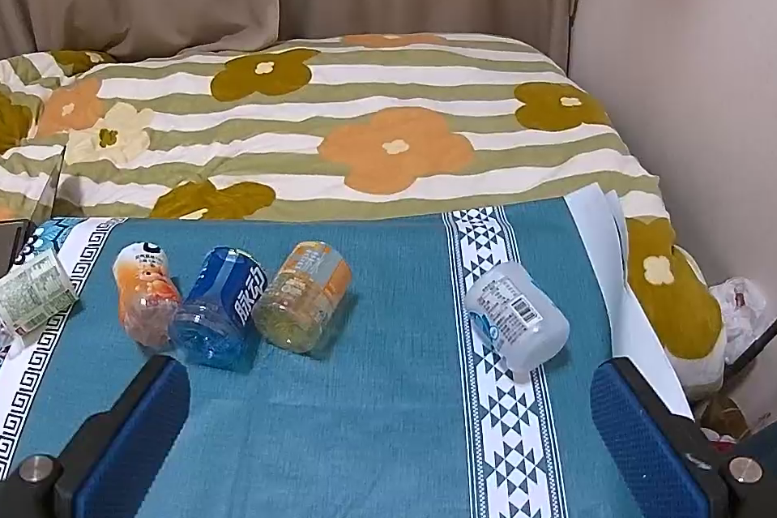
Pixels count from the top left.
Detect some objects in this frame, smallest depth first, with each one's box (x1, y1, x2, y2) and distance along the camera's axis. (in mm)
blue labeled plastic bottle: [169, 247, 267, 369], 365 mm
clear plastic bottle: [464, 262, 570, 375], 366 mm
clear plastic bottle: [254, 241, 352, 353], 384 mm
clear plastic bottle: [113, 242, 181, 350], 388 mm
white plastic bag: [710, 277, 766, 364], 716 mm

